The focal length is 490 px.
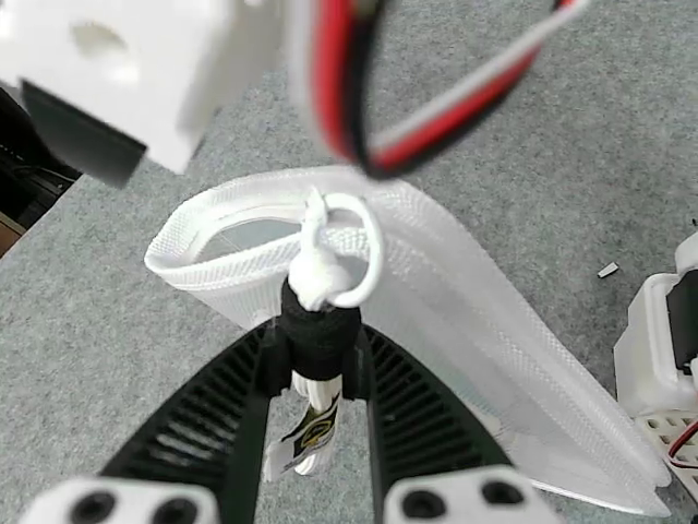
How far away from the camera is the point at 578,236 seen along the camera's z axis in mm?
341

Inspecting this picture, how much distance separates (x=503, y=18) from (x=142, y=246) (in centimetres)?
39.1

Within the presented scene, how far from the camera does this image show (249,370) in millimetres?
109

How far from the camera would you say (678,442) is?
0.849 feet

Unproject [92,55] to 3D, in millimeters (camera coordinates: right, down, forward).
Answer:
(-40, -33, 82)

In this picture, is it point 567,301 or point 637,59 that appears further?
point 637,59

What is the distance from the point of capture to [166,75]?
0.276 ft

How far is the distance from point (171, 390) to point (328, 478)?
133mm

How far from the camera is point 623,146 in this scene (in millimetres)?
367

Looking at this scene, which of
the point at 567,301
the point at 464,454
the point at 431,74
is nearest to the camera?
the point at 464,454

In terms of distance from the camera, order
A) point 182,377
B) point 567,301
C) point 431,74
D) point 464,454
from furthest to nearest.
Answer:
point 431,74
point 182,377
point 567,301
point 464,454

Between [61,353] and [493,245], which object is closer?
[493,245]

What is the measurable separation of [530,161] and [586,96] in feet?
0.250

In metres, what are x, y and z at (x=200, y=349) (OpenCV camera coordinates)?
(-0.102, 0.069, 0.370)

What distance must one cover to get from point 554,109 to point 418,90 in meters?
0.117

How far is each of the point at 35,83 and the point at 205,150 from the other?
1.327 ft

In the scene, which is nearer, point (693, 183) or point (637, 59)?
point (693, 183)

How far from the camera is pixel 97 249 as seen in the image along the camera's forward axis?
0.449 meters

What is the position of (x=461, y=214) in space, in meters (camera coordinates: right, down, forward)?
(0.094, -0.032, 0.372)

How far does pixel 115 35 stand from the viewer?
0.079 m

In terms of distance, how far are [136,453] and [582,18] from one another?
500 millimetres

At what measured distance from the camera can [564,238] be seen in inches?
13.50

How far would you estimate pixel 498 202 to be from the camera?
1.213 ft
